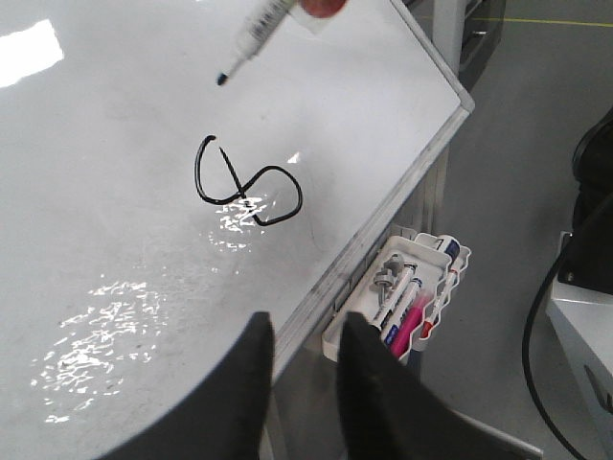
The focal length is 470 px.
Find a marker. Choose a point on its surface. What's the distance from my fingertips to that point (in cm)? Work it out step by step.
Where the fingertips would meet: at (305, 345), depth ≈ 11.6 cm
Marker: at (269, 13), depth ≈ 23.9 cm
Forward = object depth - fingertip depth = 23.9 - 11.6 = 12.3 cm
Right of the fingertips ≈ -1.8 cm
Down from the fingertips ≈ -13.2 cm
Straight-line distance = sqrt(forward^2 + right^2 + down^2) = sqrt(12.3^2 + (-1.8)^2 + (-13.2)^2) = 18.1 cm
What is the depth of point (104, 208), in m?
0.29
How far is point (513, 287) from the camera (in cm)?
150.5
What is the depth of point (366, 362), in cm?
8.8
